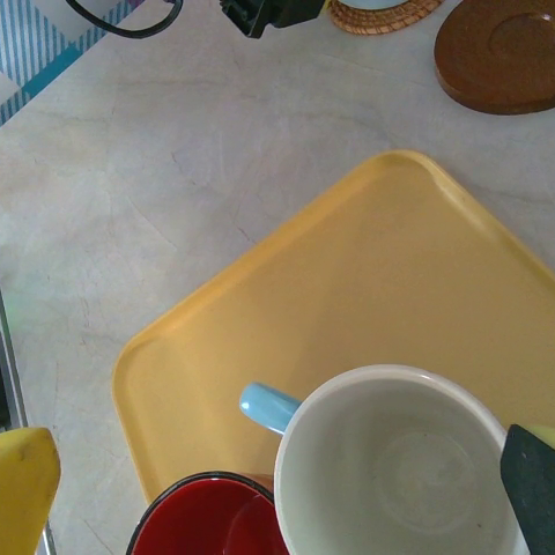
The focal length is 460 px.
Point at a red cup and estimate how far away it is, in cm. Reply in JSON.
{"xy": [211, 513], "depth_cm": 23.3}
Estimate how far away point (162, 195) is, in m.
0.39
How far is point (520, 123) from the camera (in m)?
0.28
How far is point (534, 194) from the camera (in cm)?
26.6
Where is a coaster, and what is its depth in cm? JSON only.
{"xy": [360, 22], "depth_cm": 36.1}
